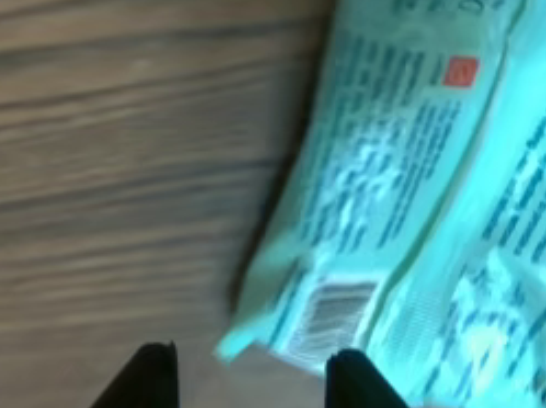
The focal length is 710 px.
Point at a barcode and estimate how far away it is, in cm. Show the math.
Pixel: (325, 332)
Opposite edges: (307, 307), (359, 332)
Size in pixels = sqrt((359 - 307)**2 + (332 - 307)**2) = 58 px
Real size ~ 1.2 cm
Distance = focal length * real size / size in pixels = 710 * 1.2 / 58 = 14.7 cm
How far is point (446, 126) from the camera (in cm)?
13.0
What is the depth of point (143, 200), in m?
0.158
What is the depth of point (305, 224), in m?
0.148
